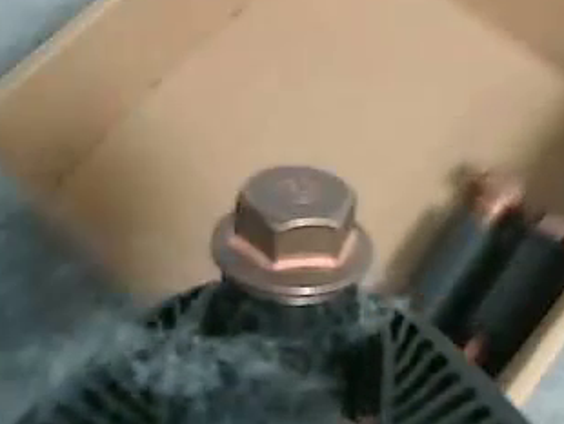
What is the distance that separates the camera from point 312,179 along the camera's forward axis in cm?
11.0

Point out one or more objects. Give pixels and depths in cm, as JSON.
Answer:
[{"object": "sleeved copper bolt", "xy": [293, 235], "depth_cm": 10.5}, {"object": "open cardboard box", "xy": [181, 59], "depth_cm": 27.1}]

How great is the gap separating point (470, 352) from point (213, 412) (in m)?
0.132

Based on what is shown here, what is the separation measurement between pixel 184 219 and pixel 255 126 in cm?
3.9

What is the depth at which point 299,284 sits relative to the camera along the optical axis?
0.105m

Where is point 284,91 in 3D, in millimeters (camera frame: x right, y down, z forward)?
(1, -40, 270)

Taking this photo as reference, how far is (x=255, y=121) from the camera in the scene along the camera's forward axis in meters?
0.266

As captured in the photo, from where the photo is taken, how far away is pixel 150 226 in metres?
0.252

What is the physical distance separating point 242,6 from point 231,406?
19.8 centimetres

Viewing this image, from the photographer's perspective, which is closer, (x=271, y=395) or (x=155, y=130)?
(x=271, y=395)

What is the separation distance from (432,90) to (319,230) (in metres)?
0.177

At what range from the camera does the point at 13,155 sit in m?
0.231

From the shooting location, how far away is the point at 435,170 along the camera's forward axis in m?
0.259

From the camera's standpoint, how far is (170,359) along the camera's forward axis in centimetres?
10.5

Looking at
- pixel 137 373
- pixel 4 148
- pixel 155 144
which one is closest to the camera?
pixel 137 373

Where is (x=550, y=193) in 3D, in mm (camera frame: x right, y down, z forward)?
(85, -6, 255)

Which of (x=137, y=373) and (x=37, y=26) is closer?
(x=137, y=373)

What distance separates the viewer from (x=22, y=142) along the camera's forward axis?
0.758 feet
